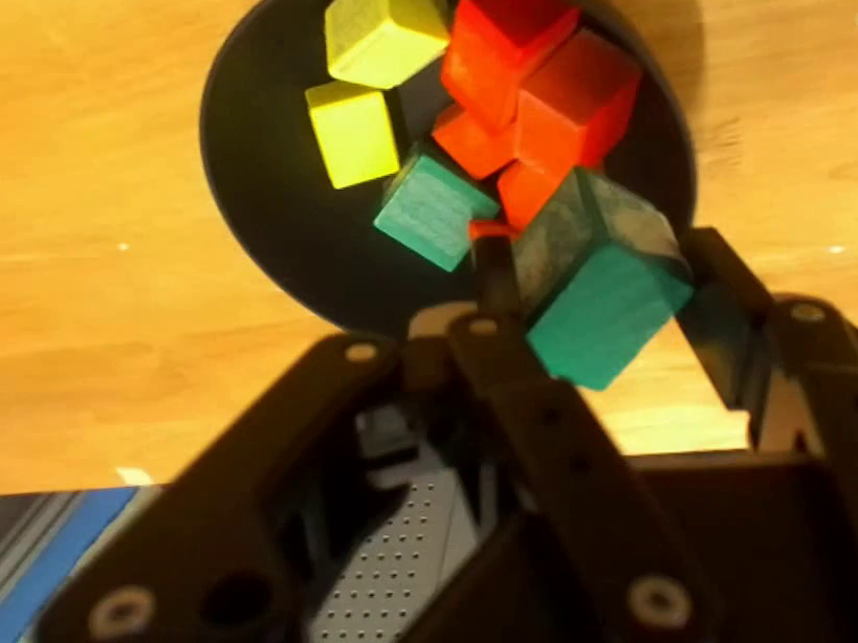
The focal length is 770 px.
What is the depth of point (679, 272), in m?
0.150
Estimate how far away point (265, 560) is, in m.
0.077
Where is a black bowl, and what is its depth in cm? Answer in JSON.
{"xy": [299, 222], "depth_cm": 30.0}
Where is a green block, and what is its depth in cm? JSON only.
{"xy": [439, 201], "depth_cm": 29.9}
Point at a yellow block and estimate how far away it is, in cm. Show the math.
Position in the image: (388, 23)
Edge pixels: (325, 29), (447, 18)
Size in pixels = sqrt((447 - 325)^2 + (29 - 18)^2) = 122 px
Physical size: about 4.2 cm
Distance from the camera = focal length * physical size / size in pixels = 770 * 4.2 / 122 = 26.5 cm
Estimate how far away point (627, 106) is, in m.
0.267
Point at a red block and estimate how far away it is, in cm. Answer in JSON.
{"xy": [578, 96], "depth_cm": 25.3}
